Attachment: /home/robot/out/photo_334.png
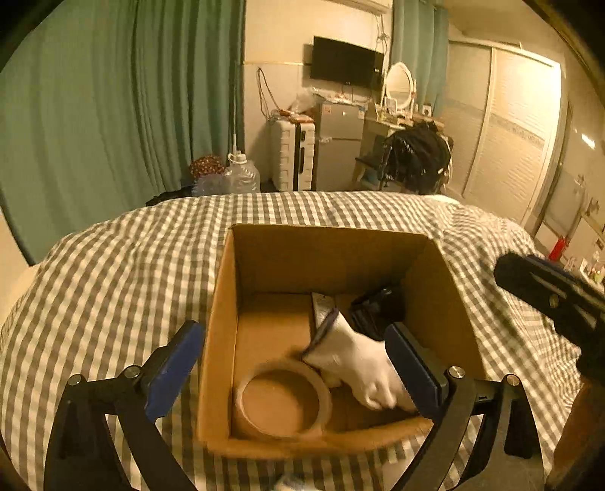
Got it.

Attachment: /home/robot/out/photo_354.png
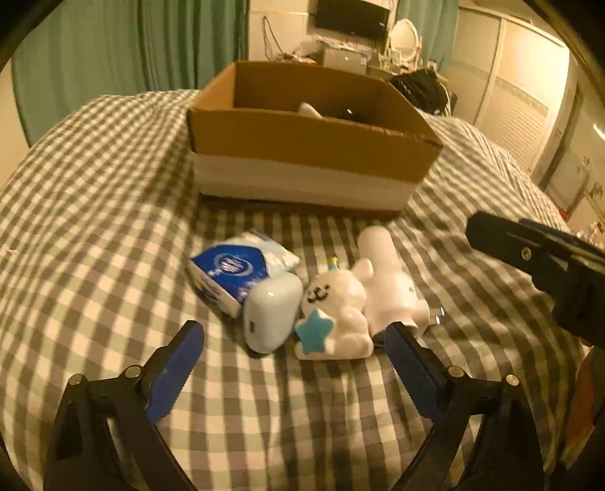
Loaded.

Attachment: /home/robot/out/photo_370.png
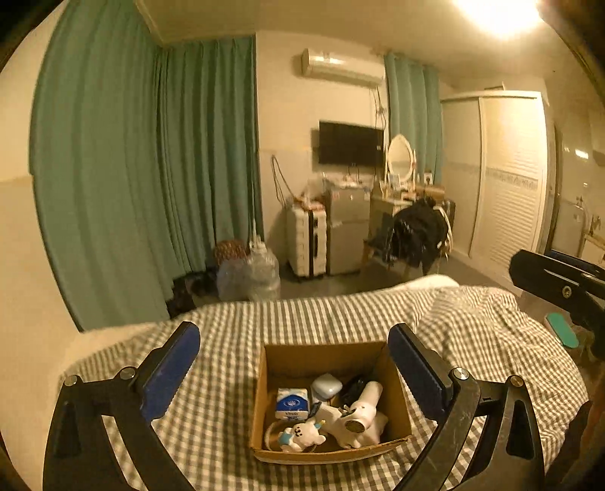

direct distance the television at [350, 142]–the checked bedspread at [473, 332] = 211 cm
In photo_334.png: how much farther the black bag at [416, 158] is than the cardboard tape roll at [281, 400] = 89 cm
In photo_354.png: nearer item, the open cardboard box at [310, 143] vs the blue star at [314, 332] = the blue star
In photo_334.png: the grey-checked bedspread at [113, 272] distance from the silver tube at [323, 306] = 26 cm
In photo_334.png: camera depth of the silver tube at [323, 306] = 27 cm
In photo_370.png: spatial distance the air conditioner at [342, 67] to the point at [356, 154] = 94 cm
